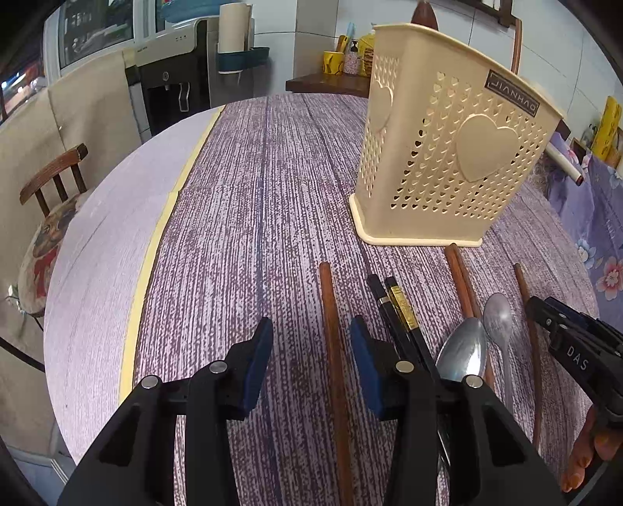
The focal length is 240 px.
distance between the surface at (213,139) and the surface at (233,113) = 108 millimeters
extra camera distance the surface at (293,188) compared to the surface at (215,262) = 56 millimeters
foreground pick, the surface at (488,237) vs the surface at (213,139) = the surface at (488,237)
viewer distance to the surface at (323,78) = 655 millimeters
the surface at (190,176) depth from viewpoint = 225 millimeters
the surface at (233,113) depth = 344 millimeters
